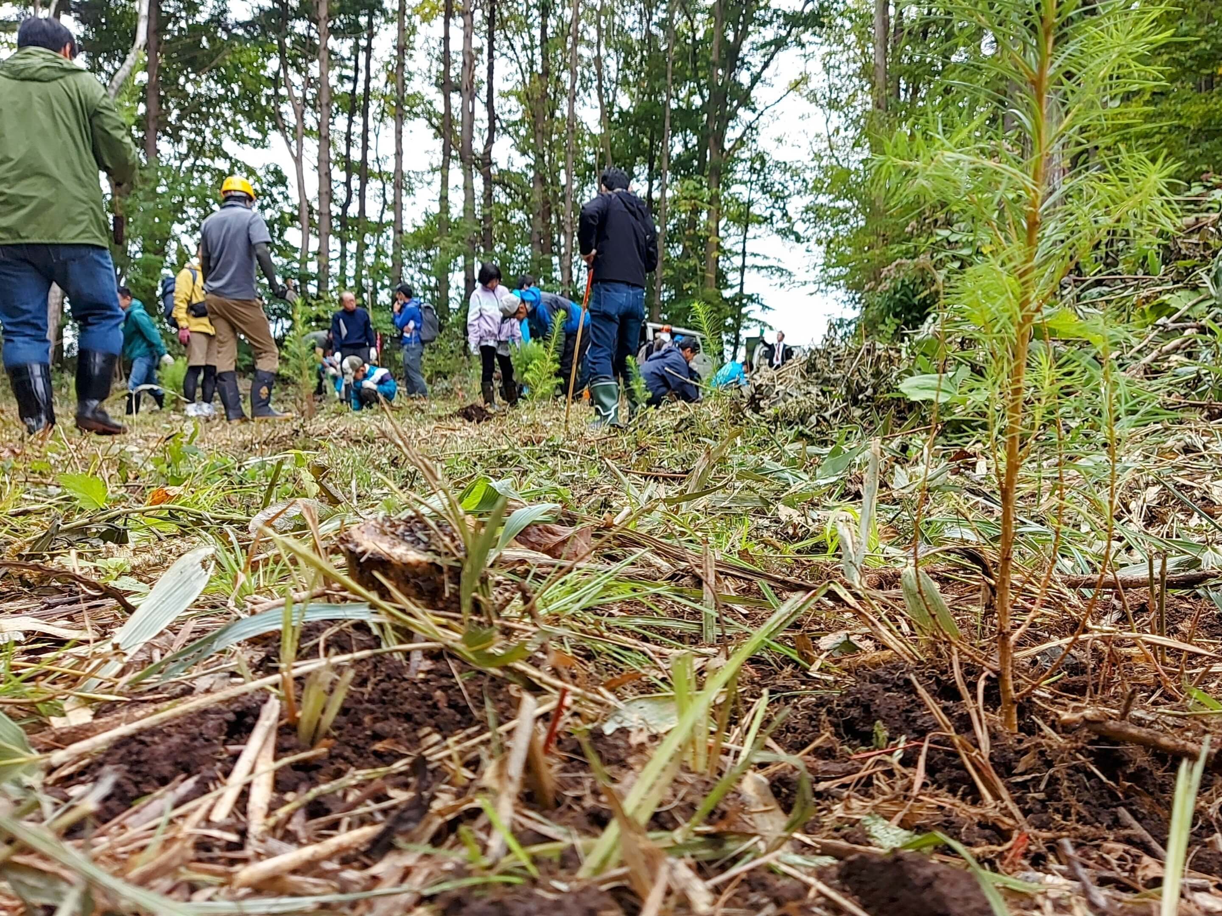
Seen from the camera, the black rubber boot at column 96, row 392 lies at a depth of 4.42 meters.
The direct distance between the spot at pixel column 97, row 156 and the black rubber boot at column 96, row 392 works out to 1.10 meters.
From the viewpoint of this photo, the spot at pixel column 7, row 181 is 4.16 meters away.
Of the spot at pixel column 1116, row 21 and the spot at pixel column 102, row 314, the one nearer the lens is the spot at pixel column 1116, row 21.
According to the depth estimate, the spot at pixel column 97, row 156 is 4.49 meters from the camera.
